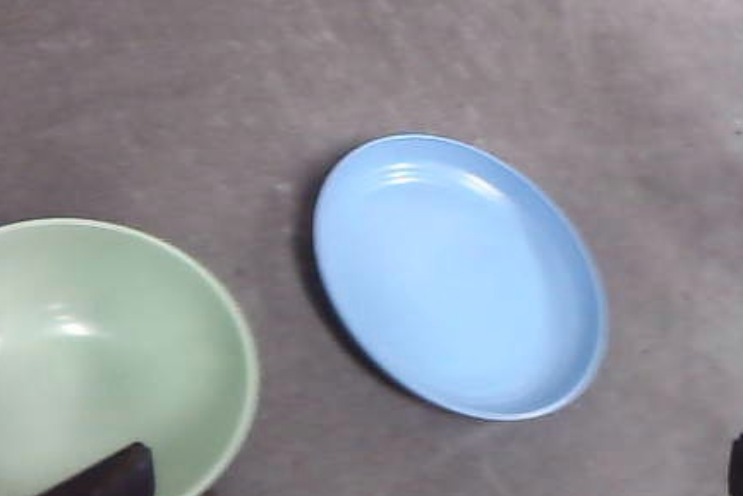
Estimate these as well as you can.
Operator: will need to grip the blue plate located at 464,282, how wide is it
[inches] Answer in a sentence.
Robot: The width across the blue plate located at 464,282 works out to 7.9 inches.
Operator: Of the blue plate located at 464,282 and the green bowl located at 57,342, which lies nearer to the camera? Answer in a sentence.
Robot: Weighing the blue plate located at 464,282 against the green bowl located at 57,342 for camera distance, the nearer is the green bowl.
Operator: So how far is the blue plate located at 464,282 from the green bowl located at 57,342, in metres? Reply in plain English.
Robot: Straight-line distance, the blue plate located at 464,282 to the green bowl located at 57,342: 0.235 metres.
